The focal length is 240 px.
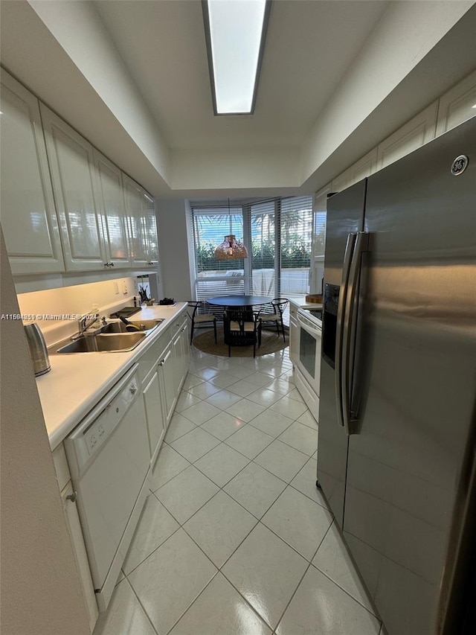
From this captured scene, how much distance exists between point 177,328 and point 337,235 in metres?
1.92

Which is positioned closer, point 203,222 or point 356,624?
point 356,624

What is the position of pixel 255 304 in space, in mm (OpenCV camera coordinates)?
(288, -208, 4020)

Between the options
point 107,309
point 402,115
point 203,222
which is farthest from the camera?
point 203,222

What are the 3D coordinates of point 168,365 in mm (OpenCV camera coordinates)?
(-627, 436, 2199)

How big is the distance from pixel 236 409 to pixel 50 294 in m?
1.88

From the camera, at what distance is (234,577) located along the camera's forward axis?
1.17 m

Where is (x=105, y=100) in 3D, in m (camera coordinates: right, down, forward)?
(-0.74, -1.21, 1.36)

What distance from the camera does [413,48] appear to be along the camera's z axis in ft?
3.84

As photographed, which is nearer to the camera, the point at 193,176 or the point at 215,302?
the point at 193,176

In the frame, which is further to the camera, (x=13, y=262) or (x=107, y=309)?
(x=107, y=309)

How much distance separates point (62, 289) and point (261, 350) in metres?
2.99

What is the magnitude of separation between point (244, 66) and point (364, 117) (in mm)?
878

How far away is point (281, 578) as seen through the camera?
116cm

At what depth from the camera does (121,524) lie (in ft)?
3.84

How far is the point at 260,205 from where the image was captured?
16.1 ft

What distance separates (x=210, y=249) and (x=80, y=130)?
3704 millimetres

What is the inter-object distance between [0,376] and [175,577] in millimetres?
1339

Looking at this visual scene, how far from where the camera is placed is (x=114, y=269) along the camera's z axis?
2.00 metres

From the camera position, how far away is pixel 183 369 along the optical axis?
2.91 m

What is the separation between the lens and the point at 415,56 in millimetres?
1157

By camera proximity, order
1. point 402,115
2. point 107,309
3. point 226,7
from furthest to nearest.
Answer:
point 107,309, point 402,115, point 226,7

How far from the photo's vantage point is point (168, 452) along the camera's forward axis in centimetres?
194
